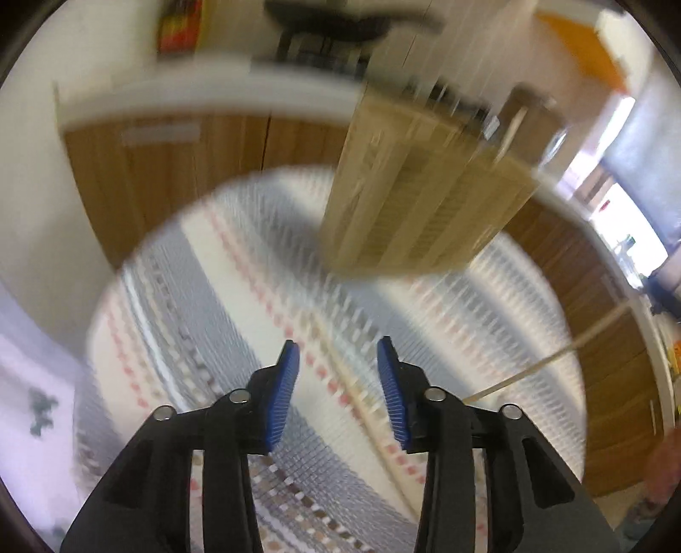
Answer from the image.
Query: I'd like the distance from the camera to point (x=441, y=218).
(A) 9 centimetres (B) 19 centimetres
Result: (B) 19 centimetres
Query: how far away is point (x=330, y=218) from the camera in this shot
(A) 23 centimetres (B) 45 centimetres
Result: (A) 23 centimetres
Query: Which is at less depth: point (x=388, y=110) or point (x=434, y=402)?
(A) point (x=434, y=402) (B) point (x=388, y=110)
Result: (A) point (x=434, y=402)
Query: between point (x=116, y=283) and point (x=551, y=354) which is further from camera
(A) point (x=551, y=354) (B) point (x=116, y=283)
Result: (A) point (x=551, y=354)
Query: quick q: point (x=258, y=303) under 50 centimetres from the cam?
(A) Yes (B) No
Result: (A) Yes
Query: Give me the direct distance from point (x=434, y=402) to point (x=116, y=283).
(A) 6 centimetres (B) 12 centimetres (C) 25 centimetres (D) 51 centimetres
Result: (C) 25 centimetres
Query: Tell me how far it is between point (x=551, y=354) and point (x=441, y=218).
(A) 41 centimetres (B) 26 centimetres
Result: (B) 26 centimetres
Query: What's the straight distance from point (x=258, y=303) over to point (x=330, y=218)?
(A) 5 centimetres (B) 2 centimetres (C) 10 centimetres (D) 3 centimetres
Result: (C) 10 centimetres
